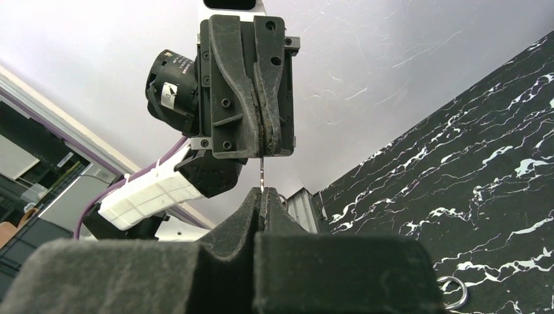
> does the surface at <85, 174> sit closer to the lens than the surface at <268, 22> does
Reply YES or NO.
NO
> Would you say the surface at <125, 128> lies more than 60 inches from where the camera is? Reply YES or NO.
NO
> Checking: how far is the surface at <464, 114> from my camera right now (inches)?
23.9 inches
